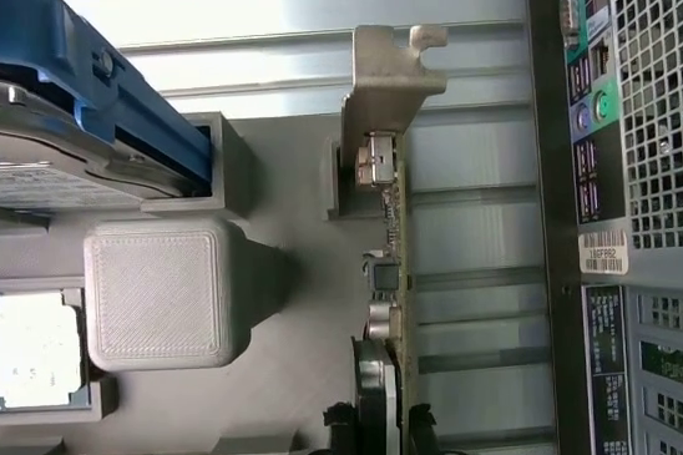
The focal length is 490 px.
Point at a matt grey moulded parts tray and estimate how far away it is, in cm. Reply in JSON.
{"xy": [298, 343], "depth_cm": 23.4}
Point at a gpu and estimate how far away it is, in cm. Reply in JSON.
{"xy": [390, 281], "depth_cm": 15.3}
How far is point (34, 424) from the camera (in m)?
0.227
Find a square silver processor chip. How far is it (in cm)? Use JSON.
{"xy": [34, 348], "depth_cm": 21.3}
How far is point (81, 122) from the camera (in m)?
0.100
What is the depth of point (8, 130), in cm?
9.8
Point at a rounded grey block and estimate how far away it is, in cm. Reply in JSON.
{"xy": [161, 294], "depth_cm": 9.0}
